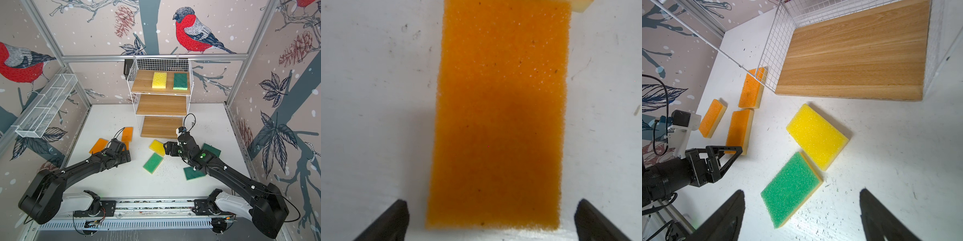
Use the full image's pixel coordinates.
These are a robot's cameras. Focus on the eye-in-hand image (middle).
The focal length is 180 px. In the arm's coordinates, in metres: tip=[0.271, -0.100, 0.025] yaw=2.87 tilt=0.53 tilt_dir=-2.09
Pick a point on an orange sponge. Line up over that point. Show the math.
Orange sponge: at (502, 102)
Spot straight below the gripper: (488, 209)
Gap right in the image: about 0.009 m
Gap up in the image: about 0.051 m
Image right, in the arm's axes = (cos(yaw), sin(yaw)) = (cos(2.87), sin(2.87)) = (-0.963, 0.268)
Image up, in the arm's axes = (-sin(yaw), cos(yaw)) = (-0.268, -0.963)
Move = gap right * image right + gap up * image up = 0.009 * (-0.963, 0.268) + 0.051 * (-0.268, -0.963) = (-0.022, -0.047) m
Target = tip + move = (0.271, -0.100) + (-0.022, -0.047) = (0.249, -0.147) m
Length of the move = sqrt((-0.022)^2 + (-0.047)^2) = 0.052 m
Lined up before the move (within 0.02 m)? 0.052 >= 0.02, so no
